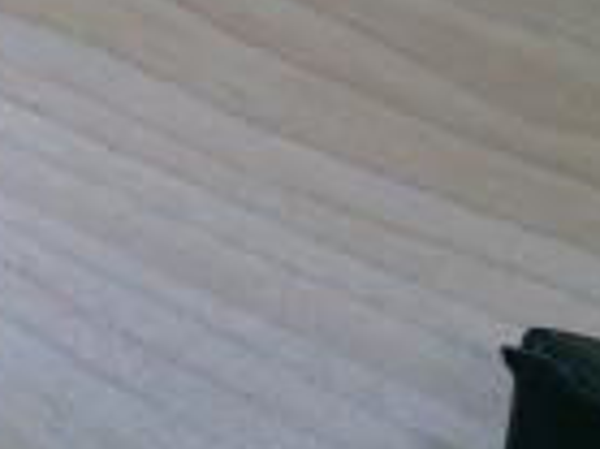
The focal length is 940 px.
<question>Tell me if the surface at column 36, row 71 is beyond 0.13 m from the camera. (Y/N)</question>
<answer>Y.</answer>
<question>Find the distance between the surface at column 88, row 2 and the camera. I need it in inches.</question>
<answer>7.1</answer>
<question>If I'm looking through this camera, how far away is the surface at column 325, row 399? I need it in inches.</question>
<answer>5.8</answer>
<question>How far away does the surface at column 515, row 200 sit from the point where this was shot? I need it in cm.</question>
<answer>17.2</answer>
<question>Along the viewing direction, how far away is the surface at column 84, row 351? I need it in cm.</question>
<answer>14.3</answer>
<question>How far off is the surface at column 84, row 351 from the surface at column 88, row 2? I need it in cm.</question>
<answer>7.2</answer>
